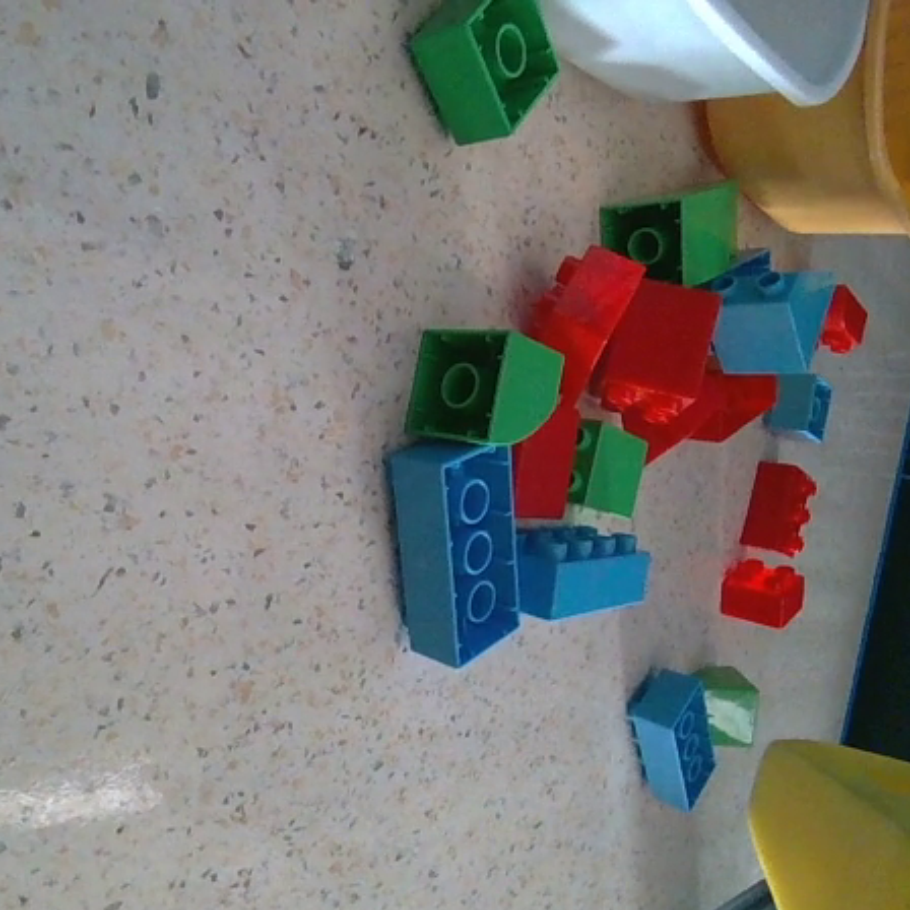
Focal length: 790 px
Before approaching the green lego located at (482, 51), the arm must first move 3.1 centimetres right and 8.1 centimetres up.
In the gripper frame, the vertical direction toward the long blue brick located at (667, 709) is down.
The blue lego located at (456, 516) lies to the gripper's right.
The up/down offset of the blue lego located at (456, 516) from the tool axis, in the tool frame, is 3.7 centimetres down.
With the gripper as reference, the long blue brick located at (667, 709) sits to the right.
